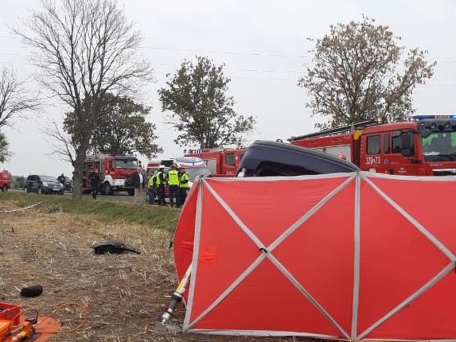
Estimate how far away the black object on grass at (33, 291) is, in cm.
640.6
